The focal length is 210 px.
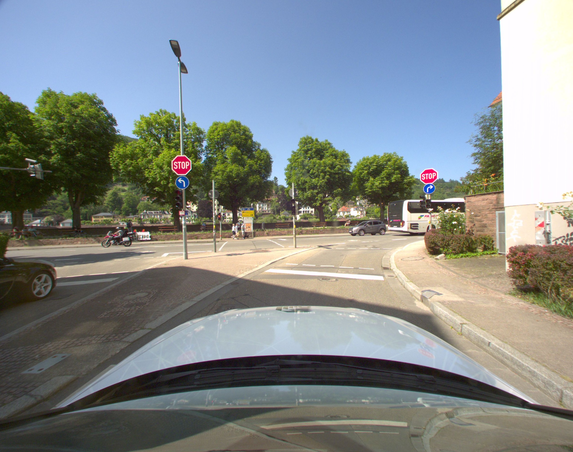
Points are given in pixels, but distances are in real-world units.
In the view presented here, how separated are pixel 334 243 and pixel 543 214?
1178 cm

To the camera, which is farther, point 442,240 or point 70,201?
point 70,201

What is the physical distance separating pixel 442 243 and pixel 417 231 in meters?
14.1

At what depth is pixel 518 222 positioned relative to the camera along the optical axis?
5318 mm

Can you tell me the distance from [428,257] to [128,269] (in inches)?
476

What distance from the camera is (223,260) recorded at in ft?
29.9

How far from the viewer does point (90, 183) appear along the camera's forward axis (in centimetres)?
2526

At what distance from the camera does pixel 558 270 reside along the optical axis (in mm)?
3127

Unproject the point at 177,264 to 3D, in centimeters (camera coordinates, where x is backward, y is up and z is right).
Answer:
(-862, -160, -453)

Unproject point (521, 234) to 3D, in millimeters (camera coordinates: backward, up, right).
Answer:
(-5250, -244, 5660)

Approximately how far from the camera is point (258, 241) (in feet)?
64.4

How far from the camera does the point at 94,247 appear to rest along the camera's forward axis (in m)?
19.2

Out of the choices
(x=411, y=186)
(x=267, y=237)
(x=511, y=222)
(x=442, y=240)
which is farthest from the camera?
(x=411, y=186)

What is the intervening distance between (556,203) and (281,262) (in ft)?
25.8

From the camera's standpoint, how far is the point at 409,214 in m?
20.5

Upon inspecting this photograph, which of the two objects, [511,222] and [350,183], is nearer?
[511,222]

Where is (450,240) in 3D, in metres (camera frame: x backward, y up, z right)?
(-8.19, -0.58, 6.13)

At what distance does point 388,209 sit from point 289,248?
44.0 feet

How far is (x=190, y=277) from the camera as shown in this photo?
619 centimetres

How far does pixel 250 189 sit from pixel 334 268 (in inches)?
910

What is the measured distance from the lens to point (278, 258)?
965 centimetres

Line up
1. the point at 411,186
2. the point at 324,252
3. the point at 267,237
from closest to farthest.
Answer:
the point at 324,252
the point at 267,237
the point at 411,186
